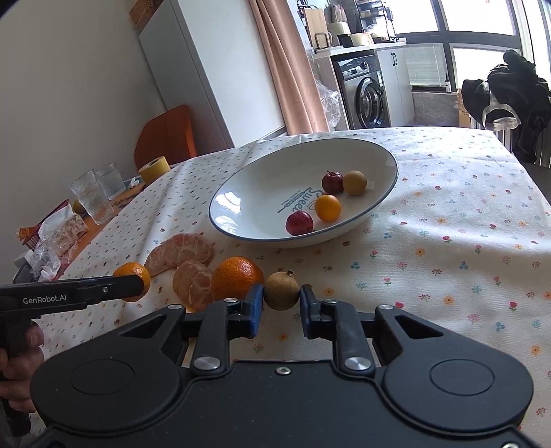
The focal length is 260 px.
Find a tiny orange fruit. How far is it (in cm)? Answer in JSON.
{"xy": [328, 207], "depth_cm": 23.5}
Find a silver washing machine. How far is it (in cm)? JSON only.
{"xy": [358, 75], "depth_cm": 151.6}
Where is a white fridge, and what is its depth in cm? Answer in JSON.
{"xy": [203, 50], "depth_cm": 84.1}
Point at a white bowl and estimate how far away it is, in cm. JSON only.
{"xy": [251, 207], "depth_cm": 30.8}
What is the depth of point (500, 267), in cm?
14.0
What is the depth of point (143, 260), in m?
0.288
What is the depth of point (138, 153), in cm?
123.5
